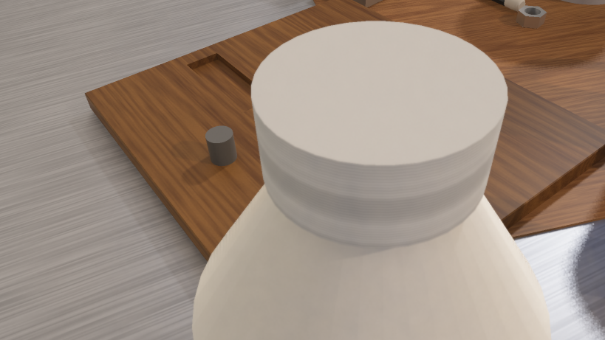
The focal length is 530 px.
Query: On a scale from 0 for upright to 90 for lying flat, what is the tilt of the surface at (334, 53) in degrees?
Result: 90
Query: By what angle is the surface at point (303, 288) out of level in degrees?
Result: 59
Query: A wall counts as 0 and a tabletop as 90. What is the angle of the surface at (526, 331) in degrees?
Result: 31
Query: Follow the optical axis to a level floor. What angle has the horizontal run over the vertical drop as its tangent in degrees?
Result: 47
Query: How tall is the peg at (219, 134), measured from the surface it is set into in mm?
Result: 14
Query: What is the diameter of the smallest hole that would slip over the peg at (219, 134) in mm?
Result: 13
